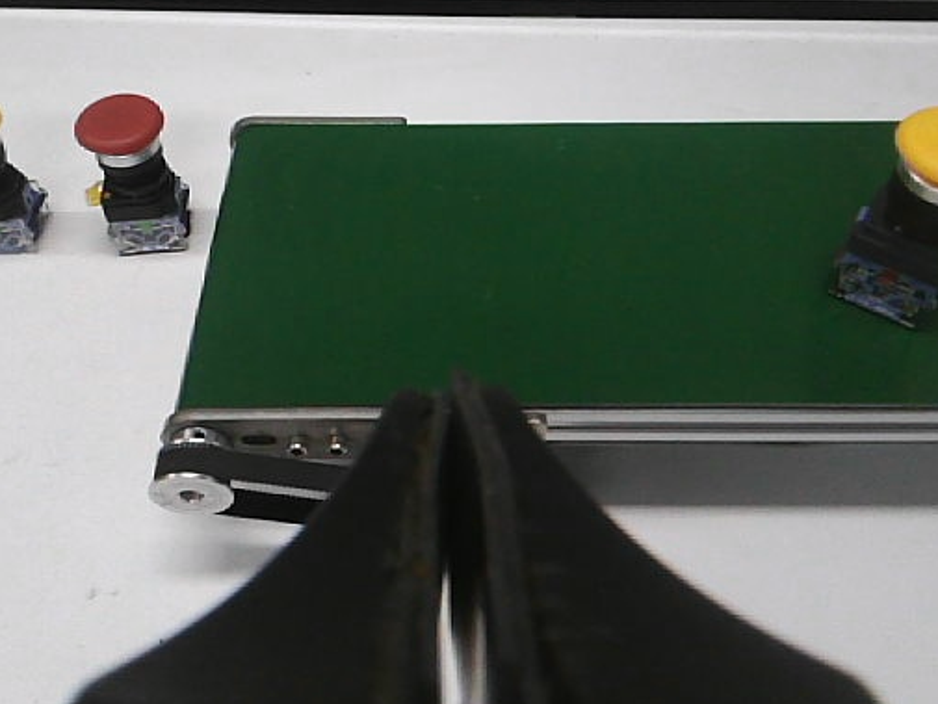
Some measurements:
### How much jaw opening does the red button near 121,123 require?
0.037 meters

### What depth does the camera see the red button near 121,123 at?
0.407 meters

